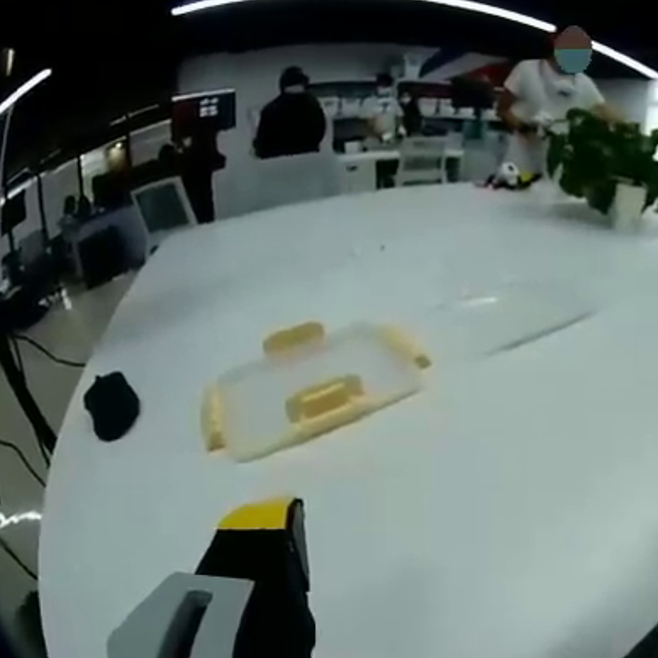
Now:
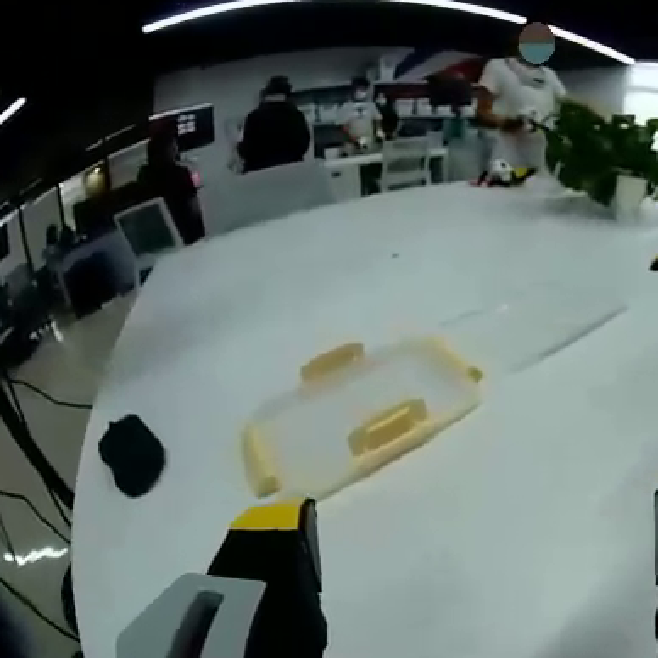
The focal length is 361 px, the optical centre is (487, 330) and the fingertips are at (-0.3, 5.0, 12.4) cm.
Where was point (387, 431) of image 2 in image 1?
[323, 403]
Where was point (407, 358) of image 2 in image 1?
[362, 342]
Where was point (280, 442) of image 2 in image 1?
[232, 403]
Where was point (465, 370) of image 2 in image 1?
[413, 357]
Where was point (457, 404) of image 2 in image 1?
[397, 386]
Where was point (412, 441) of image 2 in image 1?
[351, 415]
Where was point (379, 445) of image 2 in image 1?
[316, 414]
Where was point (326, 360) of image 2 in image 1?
[286, 336]
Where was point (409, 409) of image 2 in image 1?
[344, 385]
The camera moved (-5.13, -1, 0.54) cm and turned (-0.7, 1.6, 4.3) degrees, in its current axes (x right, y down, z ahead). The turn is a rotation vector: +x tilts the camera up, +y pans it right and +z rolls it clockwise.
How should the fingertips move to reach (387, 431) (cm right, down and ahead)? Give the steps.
Same point in image 1: (323, 403)
Lens distortion: too large to triangulate
Depth: about 22.1 cm
Right of the camera: about -6.5 cm
Down from the camera: about 6.6 cm
Offset = (right, down, depth) - fingertips = (-6.5, 6.6, 22.1) - (-0.3, 5.0, 12.4) = (-6.2, 1.6, 9.7) cm
Between the fingers? no
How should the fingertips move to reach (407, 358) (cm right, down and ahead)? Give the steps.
Same point in image 1: (362, 342)
Lens distortion: too large to triangulate
Depth: about 32.7 cm
Right of the camera = (x - centre x) * depth / focal length = (407 - 487) * 32.7 / 361 = -7.2 cm
Down from the camera = (y - centre y) * depth / focal length = (358 - 330) * 32.7 / 361 = 2.5 cm
Offset = (right, down, depth) - fingertips = (-7.2, 2.5, 32.7) - (-0.3, 5.0, 12.4) = (-6.9, -2.5, 20.3) cm
Between the fingers? no
